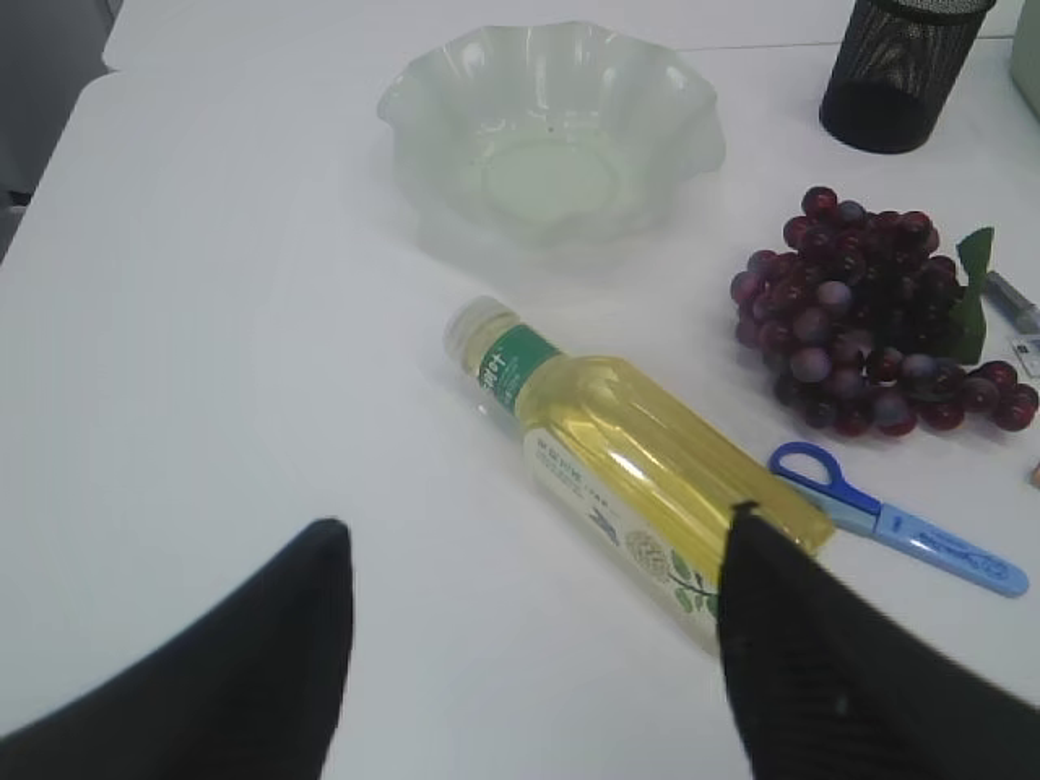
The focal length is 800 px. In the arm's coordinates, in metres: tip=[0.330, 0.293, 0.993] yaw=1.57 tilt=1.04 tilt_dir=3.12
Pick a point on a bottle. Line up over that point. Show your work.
Bottle: pixel (652, 478)
Going straight down, the gripper lands: below the picture
Error right in the picture ≈ 0.059 m
Error up in the picture ≈ 0.124 m
Picture right, in the arm's axes = (cos(yaw), sin(yaw)) = (cos(1.57), sin(1.57)) = (0.001, 1.000)
Picture up, in the arm's axes = (-sin(yaw), cos(yaw)) = (-1.000, 0.001)
Move = error right × picture right + error up × picture up = 0.059 × (0.001, 1.000) + 0.124 × (-1.000, 0.001) = (-0.124, 0.059) m
Target = tip + move = (0.330, 0.293) + (-0.124, 0.059) = (0.206, 0.352) m
Length of the move = √((-0.124)² + 0.059²) = 0.137 m
Lined up already (within 0.02 m)? 0.137 ≥ 0.02, so no
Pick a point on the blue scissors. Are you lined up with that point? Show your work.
Blue scissors: pixel (853, 511)
Going straight down, the gripper lands: below the picture
Error right in the picture ≈ 0.164 m
Error up in the picture ≈ 0.136 m
Picture right, in the arm's axes = (cos(yaw), sin(yaw)) = (cos(1.57), sin(1.57)) = (0.001, 1.000)
Picture up, in the arm's axes = (-sin(yaw), cos(yaw)) = (-1.000, 0.001)
Move = error right × picture right + error up × picture up = 0.164 × (0.001, 1.000) + 0.136 × (-1.000, 0.001) = (-0.136, 0.164) m
Target = tip + move = (0.330, 0.293) + (-0.136, 0.164) = (0.194, 0.457) m
Length of the move = √((-0.136)² + 0.164²) = 0.213 m
Lined up (within 0.02 m)? 0.213 ≥ 0.02, so no
